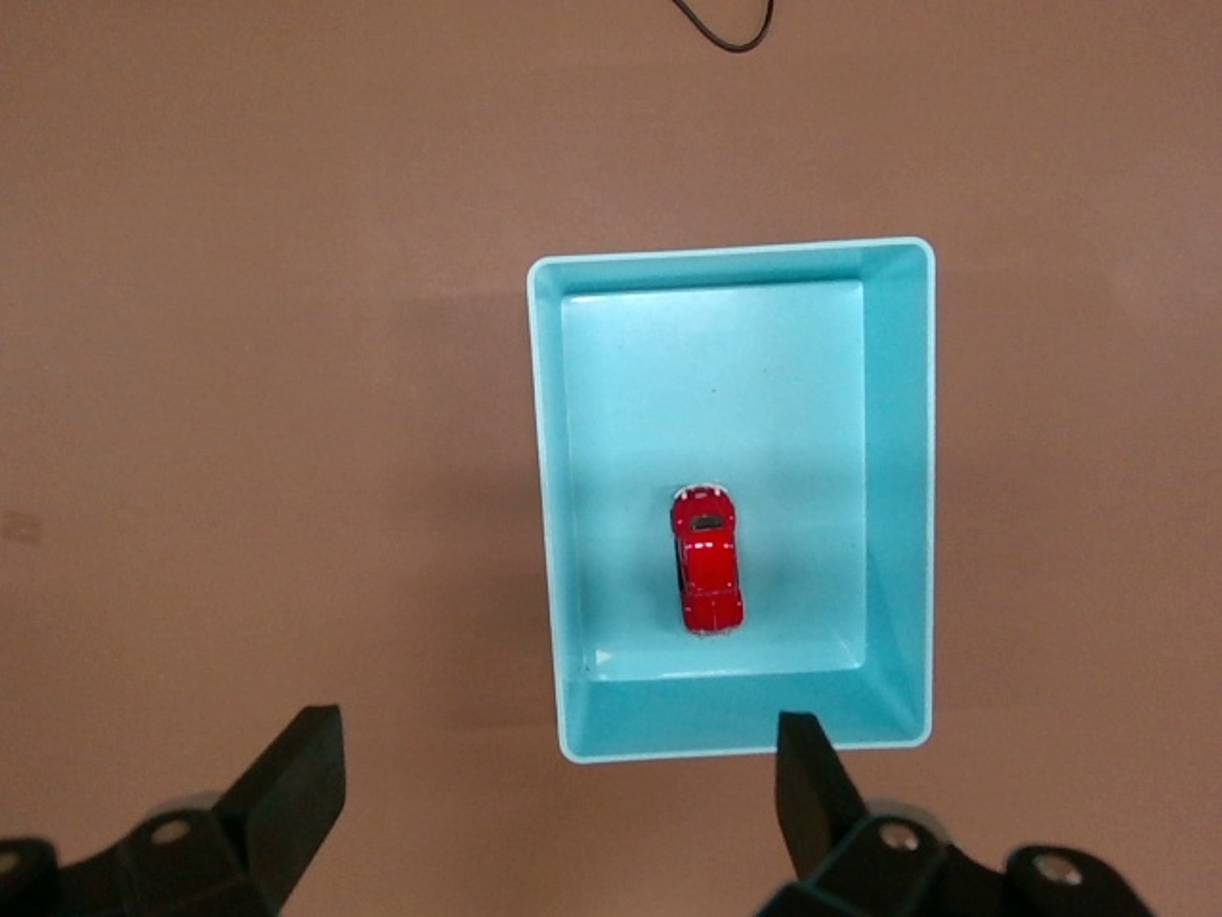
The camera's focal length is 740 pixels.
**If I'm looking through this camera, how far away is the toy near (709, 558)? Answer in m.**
I'd say 0.517m.

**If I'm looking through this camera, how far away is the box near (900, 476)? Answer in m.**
I'd say 0.497m.

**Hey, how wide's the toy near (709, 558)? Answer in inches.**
Something like 1.7in.

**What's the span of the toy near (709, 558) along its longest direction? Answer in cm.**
Probably 10.7cm.

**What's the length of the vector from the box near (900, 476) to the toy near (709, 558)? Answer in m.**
About 0.140m apart.

